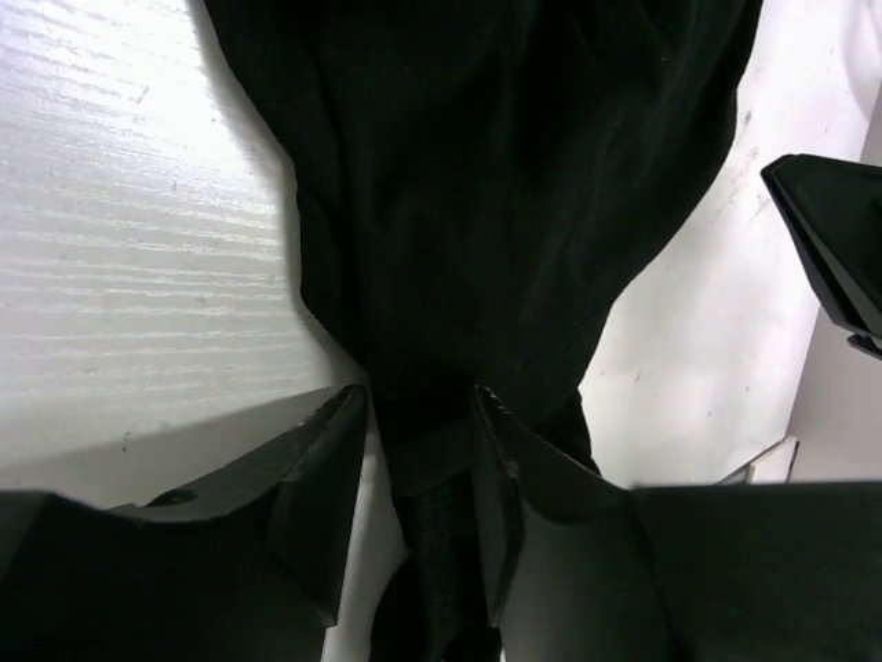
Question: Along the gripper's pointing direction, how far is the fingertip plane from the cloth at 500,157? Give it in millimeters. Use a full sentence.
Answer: Counting only the direction the gripper points, the cloth at 500,157 is ahead of the jaw tips by 52 mm.

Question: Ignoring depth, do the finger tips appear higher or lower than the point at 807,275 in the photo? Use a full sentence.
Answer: In the photo, the finger tips appear lower than the point at 807,275.

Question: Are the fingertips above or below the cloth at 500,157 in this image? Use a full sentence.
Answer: In the image, the fingertips are below the cloth at 500,157.

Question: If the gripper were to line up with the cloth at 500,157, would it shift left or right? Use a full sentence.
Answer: Relative to the end effector, the cloth at 500,157 falls on the right.

